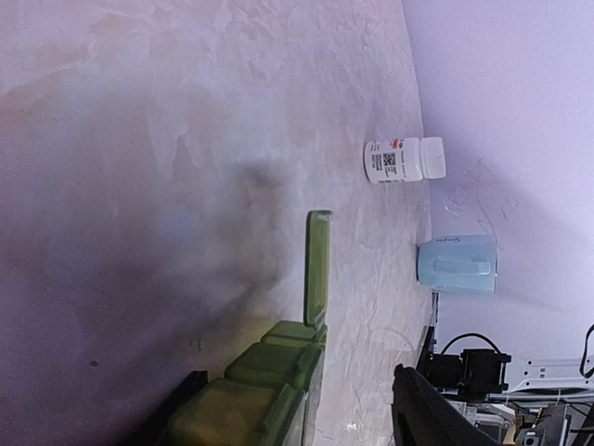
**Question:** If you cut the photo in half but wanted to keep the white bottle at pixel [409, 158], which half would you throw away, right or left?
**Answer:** Left

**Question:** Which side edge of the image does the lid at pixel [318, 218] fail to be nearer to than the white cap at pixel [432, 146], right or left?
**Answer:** Right

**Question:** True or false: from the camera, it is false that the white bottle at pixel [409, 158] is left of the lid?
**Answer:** True

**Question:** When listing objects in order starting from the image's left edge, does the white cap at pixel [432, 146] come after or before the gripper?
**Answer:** After

